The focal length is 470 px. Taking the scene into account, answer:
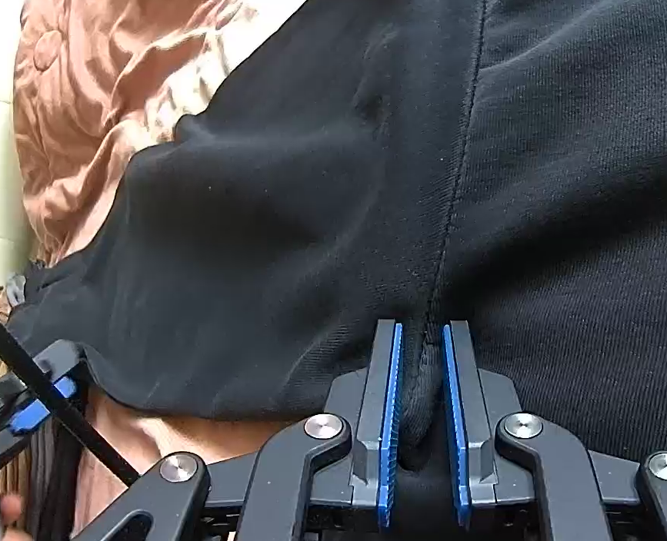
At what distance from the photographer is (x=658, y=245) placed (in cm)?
8.7

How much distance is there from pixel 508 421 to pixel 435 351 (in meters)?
0.04

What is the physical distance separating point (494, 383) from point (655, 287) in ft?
0.13

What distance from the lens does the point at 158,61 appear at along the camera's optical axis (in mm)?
403

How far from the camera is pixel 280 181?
17.4cm

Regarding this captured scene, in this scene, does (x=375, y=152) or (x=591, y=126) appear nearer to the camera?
(x=591, y=126)

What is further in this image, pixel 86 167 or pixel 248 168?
pixel 86 167

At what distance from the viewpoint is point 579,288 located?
10.0 centimetres

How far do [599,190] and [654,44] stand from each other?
40 millimetres

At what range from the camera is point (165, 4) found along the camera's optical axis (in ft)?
1.35

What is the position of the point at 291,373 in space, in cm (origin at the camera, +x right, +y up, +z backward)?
(-1.5, -3.5, -16.3)

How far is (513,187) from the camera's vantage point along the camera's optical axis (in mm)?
110

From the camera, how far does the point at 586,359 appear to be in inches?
3.77

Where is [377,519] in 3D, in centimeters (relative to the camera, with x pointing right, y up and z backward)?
(0.5, -4.1, -7.2)

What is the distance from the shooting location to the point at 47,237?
552mm

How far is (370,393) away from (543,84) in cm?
8.6

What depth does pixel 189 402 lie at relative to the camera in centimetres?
21.1

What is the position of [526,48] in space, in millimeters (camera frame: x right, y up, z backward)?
(52, 62, -117)

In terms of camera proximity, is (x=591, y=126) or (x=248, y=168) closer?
(x=591, y=126)

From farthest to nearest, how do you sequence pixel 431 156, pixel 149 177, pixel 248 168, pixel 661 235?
pixel 149 177 → pixel 248 168 → pixel 431 156 → pixel 661 235

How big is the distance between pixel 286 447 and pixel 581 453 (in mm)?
49

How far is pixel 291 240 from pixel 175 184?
94 millimetres

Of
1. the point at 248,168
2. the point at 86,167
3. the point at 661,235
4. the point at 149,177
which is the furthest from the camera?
the point at 86,167
